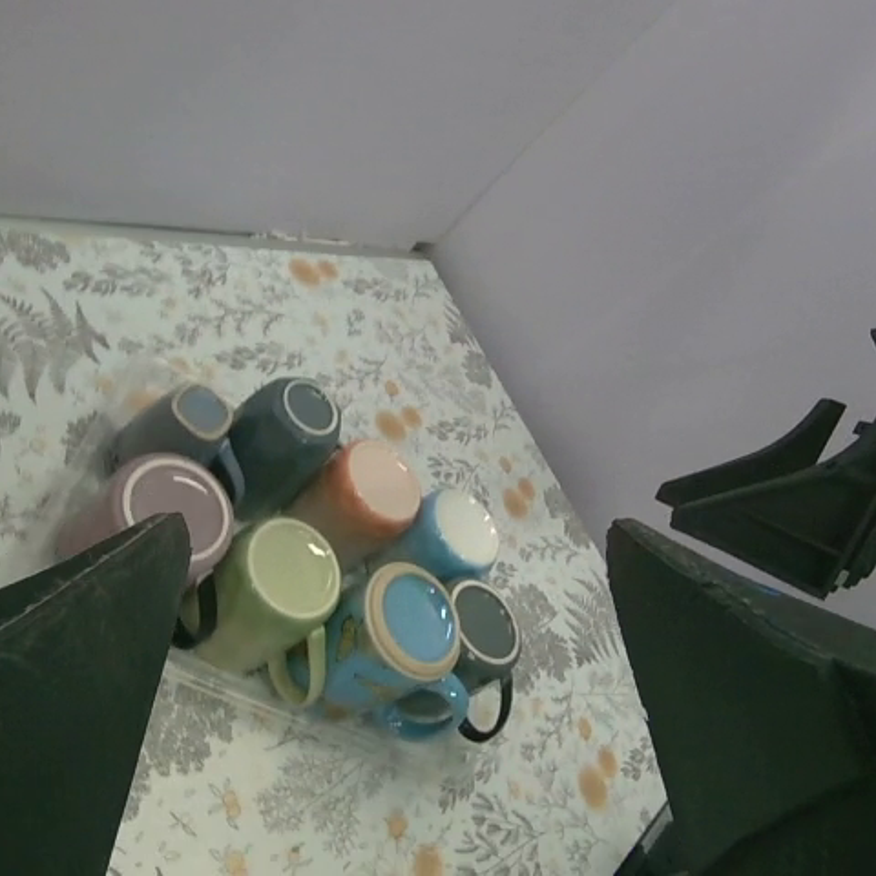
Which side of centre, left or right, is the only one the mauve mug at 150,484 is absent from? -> right
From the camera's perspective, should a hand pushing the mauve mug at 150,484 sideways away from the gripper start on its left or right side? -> right
